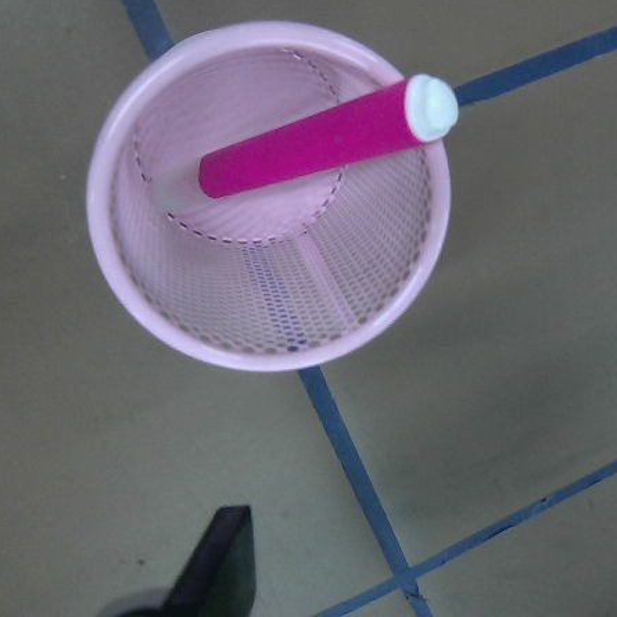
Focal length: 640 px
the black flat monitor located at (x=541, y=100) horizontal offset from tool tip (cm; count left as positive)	no black flat monitor in this image
